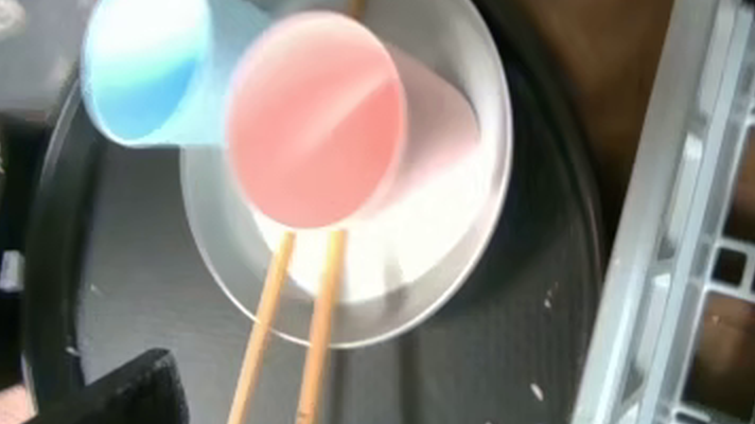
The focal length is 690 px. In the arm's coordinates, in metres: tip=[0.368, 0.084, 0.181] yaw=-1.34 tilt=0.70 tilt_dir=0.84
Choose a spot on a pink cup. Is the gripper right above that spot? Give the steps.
Pink cup: pixel (350, 124)
Where the gripper would land: (616, 316)
Error right in the picture ~ -0.112 m
Error up in the picture ~ 0.062 m
Picture right, in the arm's axes = (cos(yaw), sin(yaw)) = (cos(-1.34), sin(-1.34)) = (0.229, -0.973)
Picture up, in the arm's axes = (-sin(yaw), cos(yaw)) = (0.973, 0.229)
Move = error right * picture right + error up * picture up = -0.112 * (0.229, -0.973) + 0.062 * (0.973, 0.229) = (0.035, 0.123) m
Target = tip + move = (0.368, 0.084) + (0.035, 0.123) = (0.403, 0.207) m
Distance to move = sqrt(0.035**2 + 0.123**2) = 0.128 m
Lined up (within 0.02 m)? 0.128 >= 0.02, so no
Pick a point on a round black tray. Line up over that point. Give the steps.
Round black tray: pixel (124, 297)
Where the gripper would land: (616, 316)
Error right in the picture ~ -0.314 m
Error up in the picture ~ -0.020 m (measured parallel to the ground, though from here the point appears above the landing spot)
Picture right, in the arm's axes = (cos(yaw), sin(yaw)) = (cos(-1.34), sin(-1.34)) = (0.229, -0.973)
Picture up, in the arm's axes = (-sin(yaw), cos(yaw)) = (0.973, 0.229)
Move = error right * picture right + error up * picture up = -0.314 * (0.229, -0.973) + (-0.020) * (0.973, 0.229) = (-0.091, 0.301) m
Target = tip + move = (0.368, 0.084) + (-0.091, 0.301) = (0.277, 0.385) m
Distance to move = sqrt((-0.091)**2 + 0.301**2) = 0.314 m
Lined up to begin with (within 0.02 m)? 0.314 >= 0.02, so no
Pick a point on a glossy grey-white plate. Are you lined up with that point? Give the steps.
Glossy grey-white plate: pixel (416, 246)
Where the gripper would land: (616, 316)
Error right in the picture ~ -0.114 m
Error up in the picture ~ 0.013 m
Picture right, in the arm's axes = (cos(yaw), sin(yaw)) = (cos(-1.34), sin(-1.34)) = (0.229, -0.973)
Picture up, in the arm's axes = (-sin(yaw), cos(yaw)) = (0.973, 0.229)
Move = error right * picture right + error up * picture up = -0.114 * (0.229, -0.973) + 0.013 * (0.973, 0.229) = (-0.013, 0.114) m
Target = tip + move = (0.368, 0.084) + (-0.013, 0.114) = (0.355, 0.198) m
Distance to move = sqrt((-0.013)**2 + 0.114**2) = 0.115 m
Lined up (within 0.02 m)? 0.115 >= 0.02, so no
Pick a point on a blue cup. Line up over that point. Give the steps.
Blue cup: pixel (172, 32)
Where the gripper would land: (616, 316)
Error right in the picture ~ -0.206 m
Error up in the picture ~ 0.108 m
Picture right, in the arm's axes = (cos(yaw), sin(yaw)) = (cos(-1.34), sin(-1.34)) = (0.229, -0.973)
Picture up, in the arm's axes = (-sin(yaw), cos(yaw)) = (0.973, 0.229)
Move = error right * picture right + error up * picture up = -0.206 * (0.229, -0.973) + 0.108 * (0.973, 0.229) = (0.058, 0.225) m
Target = tip + move = (0.368, 0.084) + (0.058, 0.225) = (0.426, 0.309) m
Distance to move = sqrt(0.058**2 + 0.225**2) = 0.232 m
Lined up to begin with (within 0.02 m)? 0.232 >= 0.02, so no
